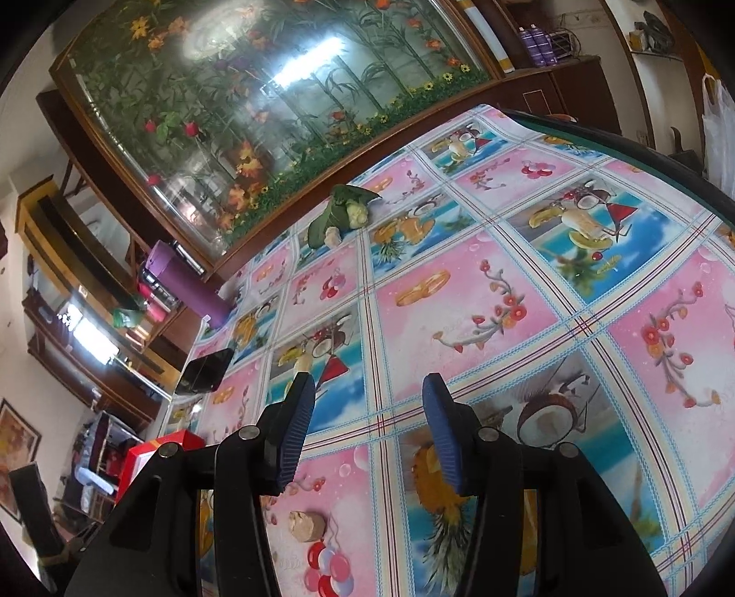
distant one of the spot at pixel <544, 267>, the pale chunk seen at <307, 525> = the spot at pixel <544, 267>
